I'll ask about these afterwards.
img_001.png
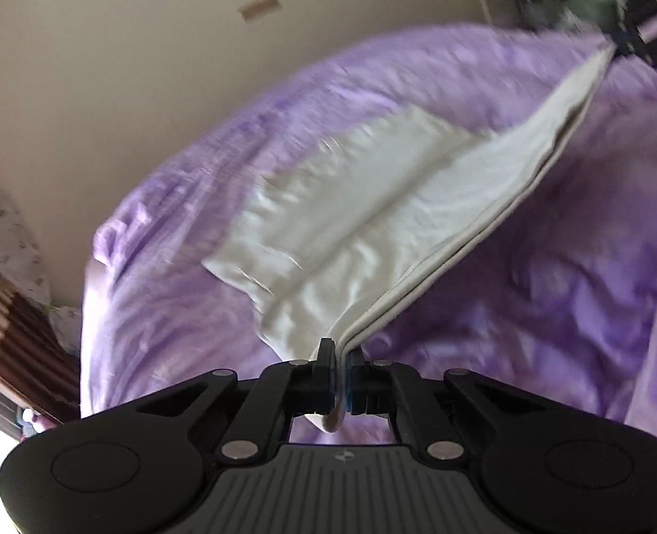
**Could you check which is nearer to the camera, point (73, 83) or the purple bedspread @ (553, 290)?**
The closer one is the purple bedspread @ (553, 290).

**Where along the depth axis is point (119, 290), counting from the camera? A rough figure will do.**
Looks like 569 millimeters.

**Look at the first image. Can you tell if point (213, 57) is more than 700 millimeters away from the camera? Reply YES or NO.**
YES

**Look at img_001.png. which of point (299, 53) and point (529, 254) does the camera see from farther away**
Looks like point (299, 53).

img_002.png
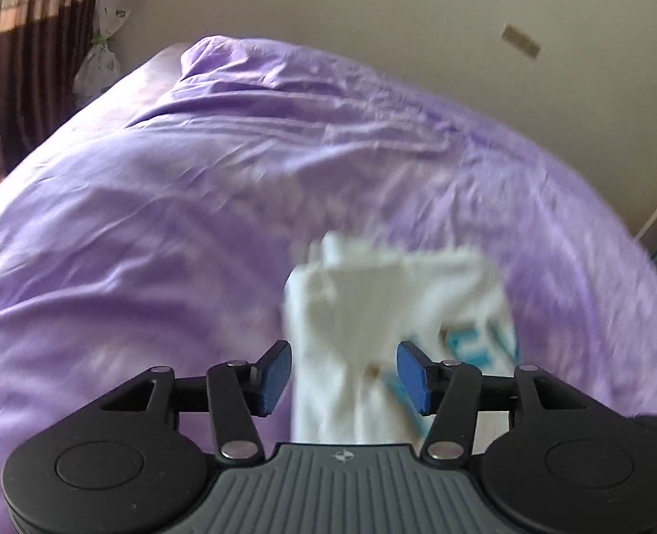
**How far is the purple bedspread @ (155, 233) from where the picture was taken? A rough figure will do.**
That's 261 millimeters.

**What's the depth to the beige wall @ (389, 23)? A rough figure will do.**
Close to 1352 millimeters.

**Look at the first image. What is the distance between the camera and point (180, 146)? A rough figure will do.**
Point (180, 146) sits about 1759 millimeters away.

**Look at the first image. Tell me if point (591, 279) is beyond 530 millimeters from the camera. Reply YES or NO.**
NO

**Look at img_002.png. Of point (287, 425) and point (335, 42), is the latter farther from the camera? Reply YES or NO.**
YES

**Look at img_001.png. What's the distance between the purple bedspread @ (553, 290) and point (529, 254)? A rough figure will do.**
Approximately 52 millimeters.

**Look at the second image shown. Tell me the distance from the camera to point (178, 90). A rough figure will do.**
It's about 486 millimeters away.

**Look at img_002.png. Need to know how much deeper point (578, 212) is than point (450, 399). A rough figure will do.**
698 millimeters, approximately.

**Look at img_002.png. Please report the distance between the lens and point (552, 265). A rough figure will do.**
I'd say 534 millimeters.

